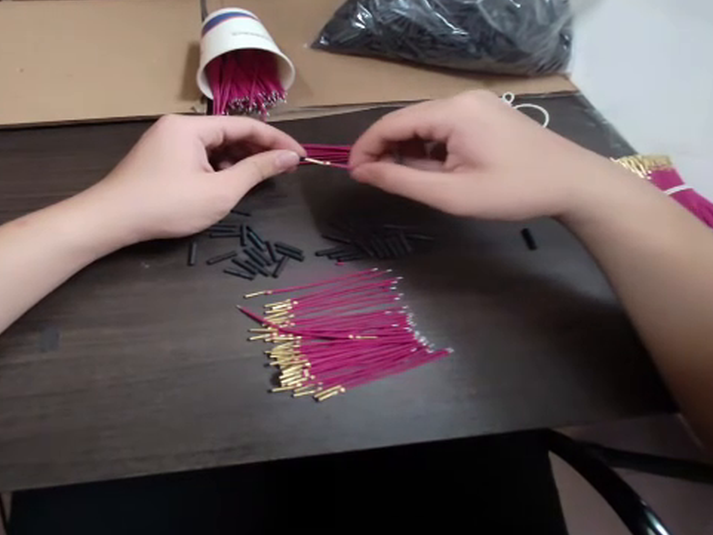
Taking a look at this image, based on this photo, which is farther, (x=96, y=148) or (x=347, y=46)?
(x=347, y=46)

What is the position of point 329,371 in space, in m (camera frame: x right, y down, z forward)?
(-0.017, 0.076, 0.290)

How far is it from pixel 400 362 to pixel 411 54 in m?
0.33

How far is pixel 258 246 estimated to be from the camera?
316 millimetres

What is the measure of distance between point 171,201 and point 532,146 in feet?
0.65

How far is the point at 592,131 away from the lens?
45.7 centimetres

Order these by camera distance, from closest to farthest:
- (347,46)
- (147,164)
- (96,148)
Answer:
(147,164) → (96,148) → (347,46)

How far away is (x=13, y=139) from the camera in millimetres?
306

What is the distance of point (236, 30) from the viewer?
1.012ft

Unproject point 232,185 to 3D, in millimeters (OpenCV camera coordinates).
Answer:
(-74, -64, 270)

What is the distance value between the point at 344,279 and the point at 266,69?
22.9 centimetres

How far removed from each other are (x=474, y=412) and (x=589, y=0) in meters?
0.43

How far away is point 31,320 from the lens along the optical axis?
0.26m

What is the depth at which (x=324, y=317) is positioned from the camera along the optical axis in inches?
11.99

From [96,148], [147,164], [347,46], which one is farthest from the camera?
[347,46]

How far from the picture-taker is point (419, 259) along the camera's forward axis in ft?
1.11

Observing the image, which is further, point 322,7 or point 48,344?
point 322,7

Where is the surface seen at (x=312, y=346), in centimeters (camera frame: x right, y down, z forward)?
(-2.8, 6.0, 29.4)

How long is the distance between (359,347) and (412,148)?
17.4cm

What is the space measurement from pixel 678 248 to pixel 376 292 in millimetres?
158

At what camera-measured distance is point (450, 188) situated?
0.26 metres

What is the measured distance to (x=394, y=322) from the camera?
31.4 cm

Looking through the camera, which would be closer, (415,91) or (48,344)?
(48,344)
